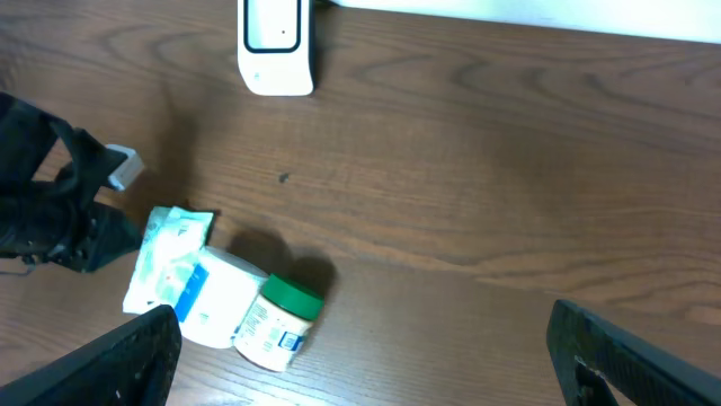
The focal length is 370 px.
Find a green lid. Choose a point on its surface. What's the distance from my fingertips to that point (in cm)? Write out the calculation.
Where the fingertips would meet: at (356, 335), depth ≈ 9.5 cm
Green lid: at (291, 297), depth ≈ 37.5 cm
Ahead = object depth − fingertip depth = 37.5 − 9.5 = 28.0 cm
Right of the fingertips ≈ -6.7 cm
Down from the fingertips ≈ 6.3 cm
Total distance = √(ahead² + right² + down²) = √(28.0² + (-6.7)² + 6.3²) = 29.5 cm
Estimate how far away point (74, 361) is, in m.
0.06
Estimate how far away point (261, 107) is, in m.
0.50
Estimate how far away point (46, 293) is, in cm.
46.2
